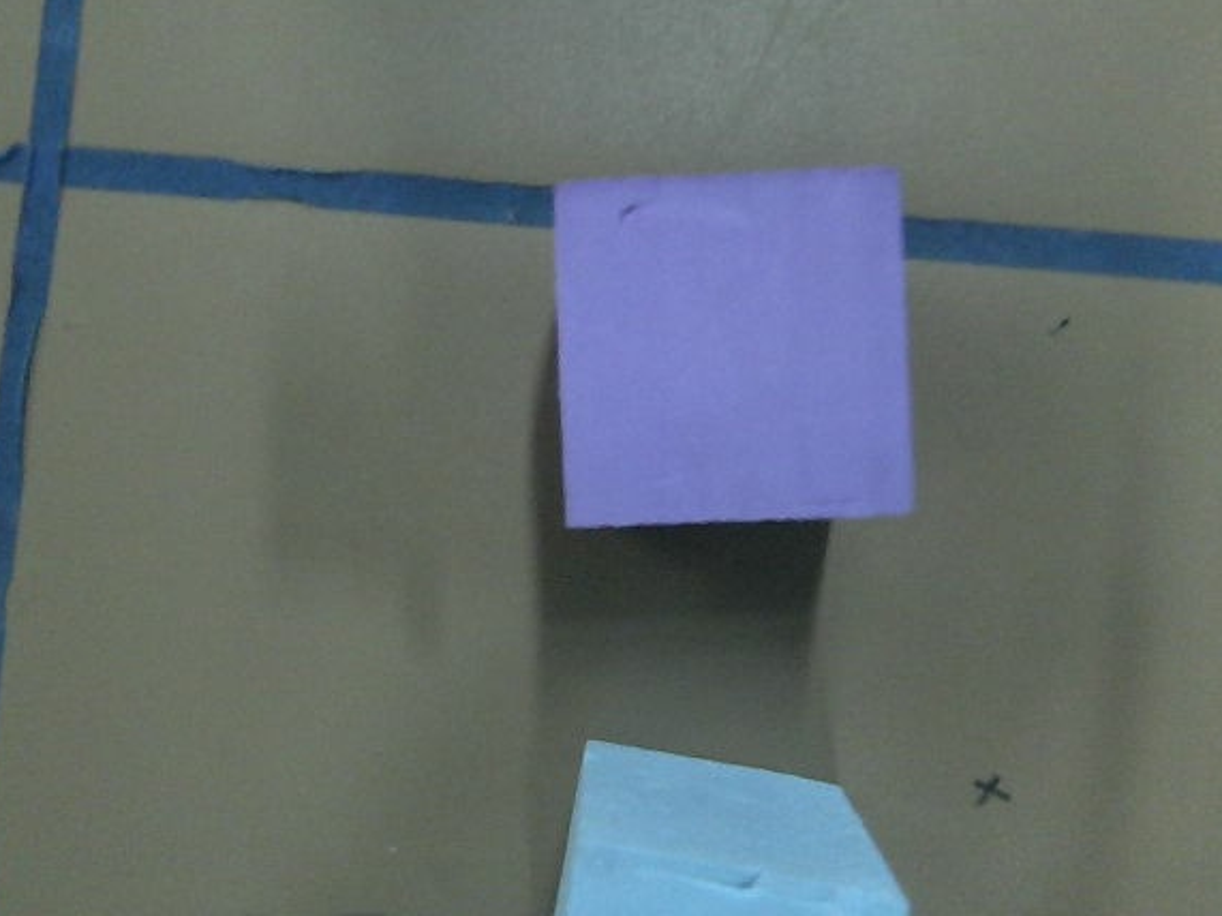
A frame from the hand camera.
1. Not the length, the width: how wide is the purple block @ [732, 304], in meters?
Probably around 0.059 meters.
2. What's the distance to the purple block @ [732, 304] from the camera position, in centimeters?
It's 16.9 centimeters away.
